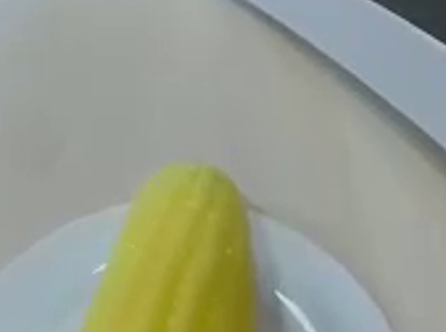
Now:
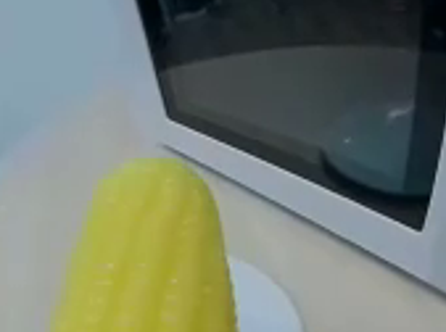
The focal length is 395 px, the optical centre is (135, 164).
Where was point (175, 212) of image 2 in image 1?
moved
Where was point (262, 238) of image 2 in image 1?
[367, 191]
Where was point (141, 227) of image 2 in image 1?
moved
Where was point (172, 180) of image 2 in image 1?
moved
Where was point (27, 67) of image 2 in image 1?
out of view
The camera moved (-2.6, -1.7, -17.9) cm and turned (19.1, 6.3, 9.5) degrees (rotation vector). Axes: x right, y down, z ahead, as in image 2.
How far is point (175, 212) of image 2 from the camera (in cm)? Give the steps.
Match in image 1: it moved, so can't triangulate
Depth by eye ≈ 9.5 cm
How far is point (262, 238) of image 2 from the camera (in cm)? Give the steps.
Match in image 1: (367, 191)
Lens distortion: too large to triangulate
Depth by eye ≈ 32.8 cm
